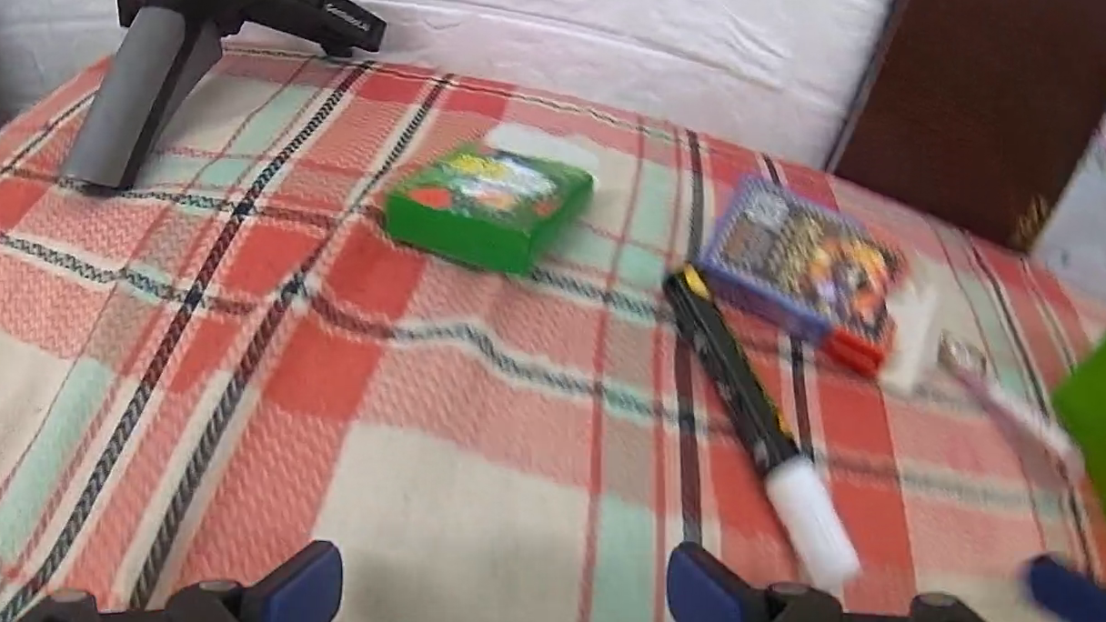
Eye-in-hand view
To place the white cap seen at (814, 523) at the green card box seen at (490, 206), the robot would have to move it horizontally to the left in the image.
The green card box seen at (490, 206) is the target; the vertical direction the white cap seen at (814, 523) needs to travel in the image is up.
